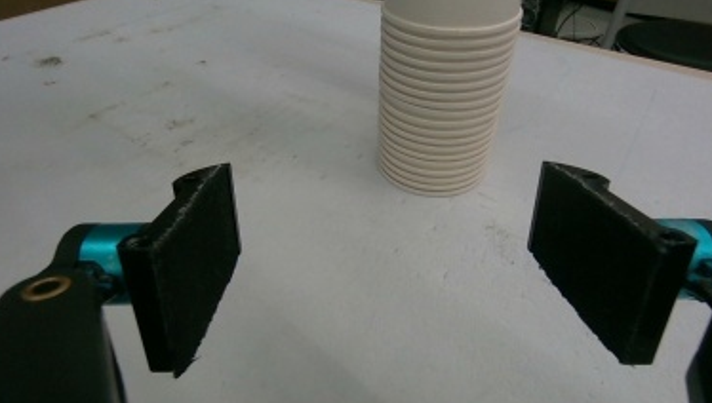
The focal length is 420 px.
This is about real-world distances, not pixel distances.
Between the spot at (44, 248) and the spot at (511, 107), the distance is 13.0 inches.
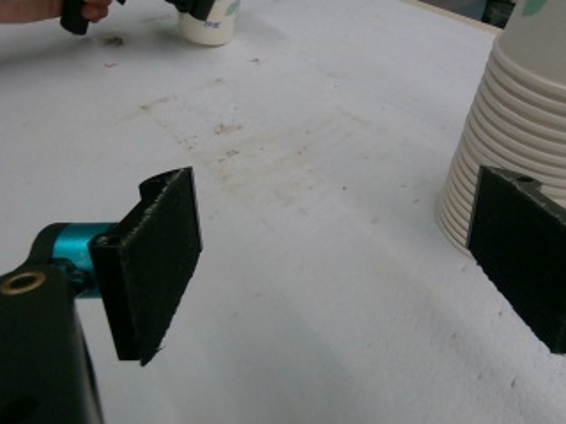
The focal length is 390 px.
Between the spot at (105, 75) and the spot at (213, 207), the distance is 8.2 inches.
